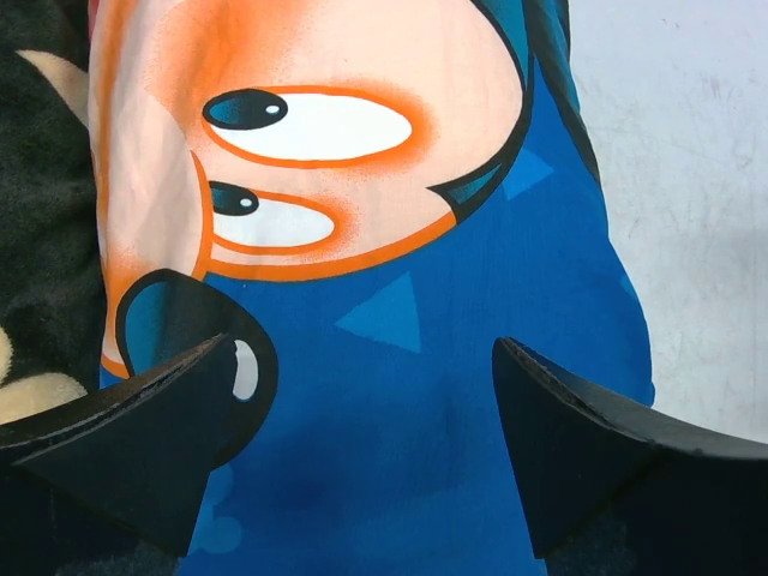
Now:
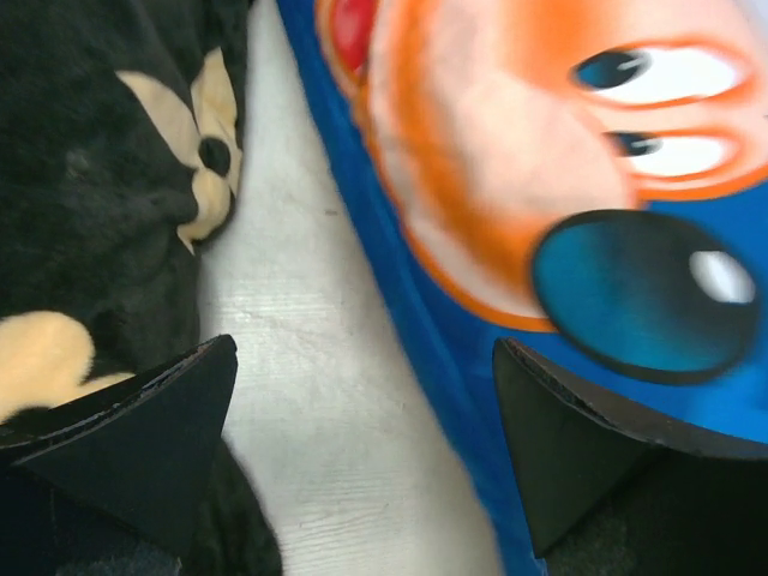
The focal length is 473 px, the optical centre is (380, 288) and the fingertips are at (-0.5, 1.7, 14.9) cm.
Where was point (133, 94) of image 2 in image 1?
[40, 74]
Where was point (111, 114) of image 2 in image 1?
[14, 94]
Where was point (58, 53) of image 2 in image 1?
out of view
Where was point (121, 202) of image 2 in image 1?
[35, 188]
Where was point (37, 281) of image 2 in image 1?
out of view
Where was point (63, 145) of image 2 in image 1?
out of view
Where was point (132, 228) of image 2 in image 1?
[50, 216]
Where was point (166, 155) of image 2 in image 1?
[84, 141]
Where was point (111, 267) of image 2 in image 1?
[27, 258]
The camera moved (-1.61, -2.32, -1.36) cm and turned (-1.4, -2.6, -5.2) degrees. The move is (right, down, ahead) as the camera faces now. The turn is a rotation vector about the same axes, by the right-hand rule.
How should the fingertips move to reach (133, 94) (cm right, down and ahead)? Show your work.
Same point in image 1: (40, 74)
Lens distortion: small
With the camera's turn undone = (40, 74) rotated by (1.4, 2.6, 5.2) degrees = (88, 38)
Disparity in y = 38 − 94 = -56 px
Pixels from centre = 38 − 288 = -250 px
Depth = (focal length × move down − pixels from centre × move ahead) ÷ disparity = (473 × (-2.32) − (-250) × (-1.36)) ÷ (-56) = (-1097.36 − 340) ÷ (-56) = -1437.36 ÷ (-56) = 25.7 cm
Right of the camera ≈ -13.6 cm
Down from the camera ≈ -10.7 cm
From the fingertips = (right, down, depth) − fingertips = (-13.6, -10.7, 25.7) − (-0.5, 1.7, 14.9) = (-13.1, -12.4, 10.8) cm
Between the fingers? no
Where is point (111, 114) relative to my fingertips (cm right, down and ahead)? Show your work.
Same point in image 1: (14, 94)
Lens distortion: small
With the camera's turn undone = (14, 94) rotated by (1.4, 2.6, 5.2) degrees = (62, 56)
Disparity in y = 56 − 114 = -58 px
Pixels from centre = 56 − 288 = -232 px
Depth = (focal length × move down − pixels from centre × move ahead) ÷ disparity = (473 × (-2.32) − (-232) × (-1.36)) ÷ (-58) = (-1097.36 − 315.52) ÷ (-58) = -1412.88 ÷ (-58) = 24.4 cm
Right of the camera ≈ -14.0 cm
Down from the camera ≈ -9.1 cm
From the fingertips = (right, down, depth) − fingertips = (-14.0, -9.1, 24.4) − (-0.5, 1.7, 14.9) = (-13.5, -10.8, 9.5) cm
Between the fingers? no
